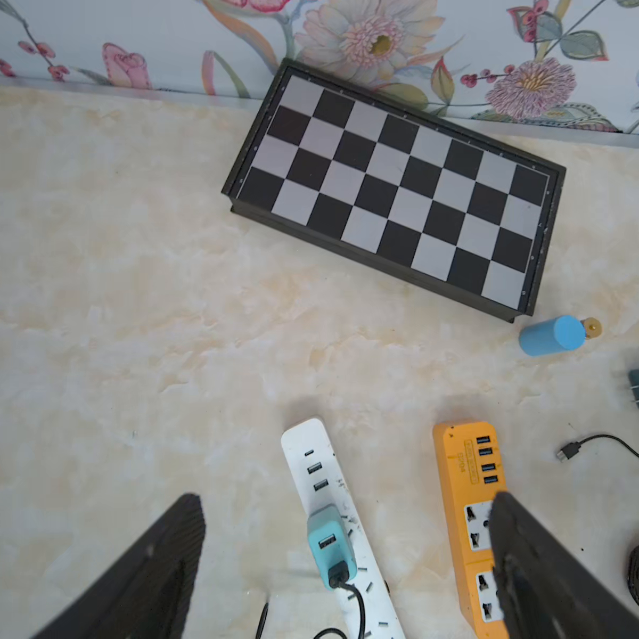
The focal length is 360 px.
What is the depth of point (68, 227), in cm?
36.3
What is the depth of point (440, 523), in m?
0.33
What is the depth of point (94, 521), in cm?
31.2
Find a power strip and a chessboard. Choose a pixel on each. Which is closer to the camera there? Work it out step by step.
Power strip: pixel (311, 458), depth ≈ 31.0 cm
Chessboard: pixel (375, 180), depth ≈ 35.5 cm
Compare the depths: 31.0 < 35.5
Answer: power strip
